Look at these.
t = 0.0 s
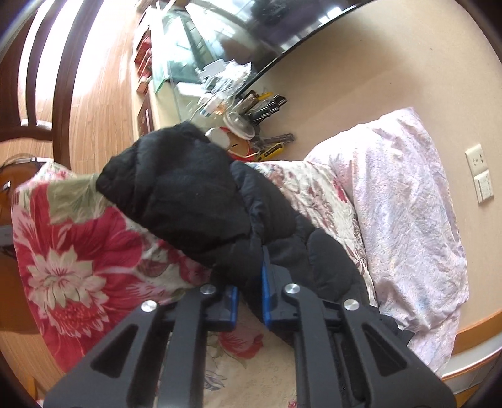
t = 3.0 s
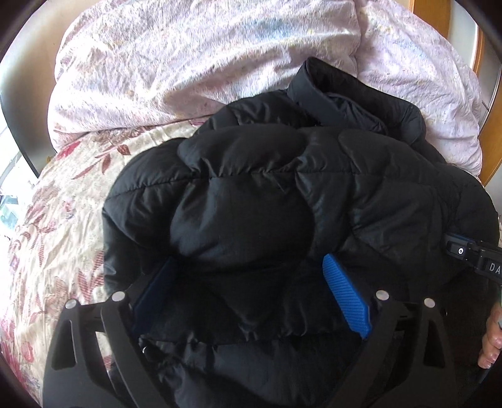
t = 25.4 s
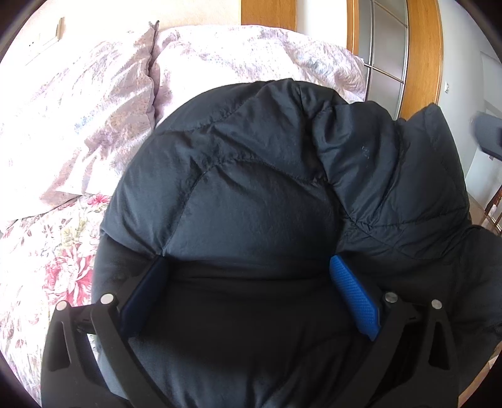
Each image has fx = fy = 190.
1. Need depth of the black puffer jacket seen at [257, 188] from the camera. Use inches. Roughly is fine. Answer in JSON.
{"result_in": 4}
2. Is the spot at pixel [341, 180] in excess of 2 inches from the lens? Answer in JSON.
{"result": true}
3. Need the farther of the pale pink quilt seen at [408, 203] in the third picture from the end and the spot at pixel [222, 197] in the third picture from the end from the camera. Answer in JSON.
{"result": "pale pink quilt seen at [408, 203] in the third picture from the end"}
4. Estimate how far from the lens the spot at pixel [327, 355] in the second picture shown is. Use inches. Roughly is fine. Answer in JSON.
{"result_in": 3}
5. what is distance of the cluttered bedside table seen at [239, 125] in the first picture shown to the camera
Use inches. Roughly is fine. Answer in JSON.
{"result_in": 26}
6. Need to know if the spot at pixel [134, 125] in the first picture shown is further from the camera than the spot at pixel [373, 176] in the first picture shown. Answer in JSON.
{"result": true}
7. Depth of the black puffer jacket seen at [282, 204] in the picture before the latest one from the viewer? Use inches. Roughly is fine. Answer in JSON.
{"result_in": 4}
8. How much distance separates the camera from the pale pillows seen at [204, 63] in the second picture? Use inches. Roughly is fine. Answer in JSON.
{"result_in": 8}
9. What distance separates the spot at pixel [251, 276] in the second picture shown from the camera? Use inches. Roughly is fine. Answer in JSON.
{"result_in": 4}
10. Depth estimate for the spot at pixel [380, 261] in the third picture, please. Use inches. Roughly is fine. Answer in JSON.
{"result_in": 4}
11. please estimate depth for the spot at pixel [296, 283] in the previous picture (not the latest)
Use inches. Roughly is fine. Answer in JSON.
{"result_in": 4}
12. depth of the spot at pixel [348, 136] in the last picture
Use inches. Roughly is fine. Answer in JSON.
{"result_in": 4}
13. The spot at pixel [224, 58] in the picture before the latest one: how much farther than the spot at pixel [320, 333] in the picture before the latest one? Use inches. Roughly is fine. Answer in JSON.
{"result_in": 4}
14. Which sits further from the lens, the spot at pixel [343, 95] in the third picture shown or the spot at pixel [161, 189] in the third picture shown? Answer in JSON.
{"result": "spot at pixel [343, 95] in the third picture shown"}
